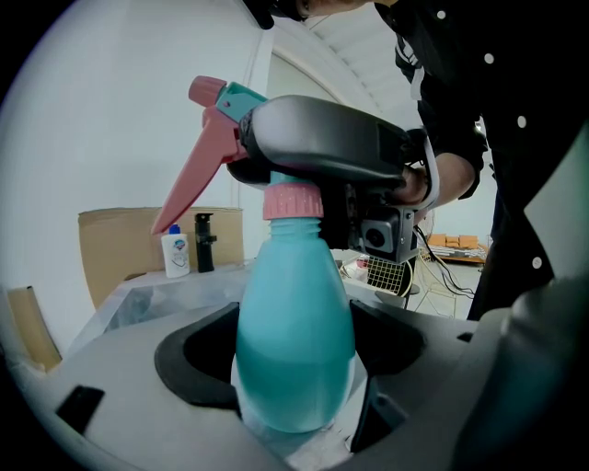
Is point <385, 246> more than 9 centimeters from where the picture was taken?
yes
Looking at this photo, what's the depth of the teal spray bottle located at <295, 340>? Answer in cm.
3.9 centimeters
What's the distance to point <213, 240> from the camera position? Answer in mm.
294 millimeters
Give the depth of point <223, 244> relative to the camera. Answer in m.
0.496 meters
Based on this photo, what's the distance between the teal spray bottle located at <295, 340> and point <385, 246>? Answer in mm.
121 millimeters
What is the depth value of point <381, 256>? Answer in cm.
12.9 centimeters
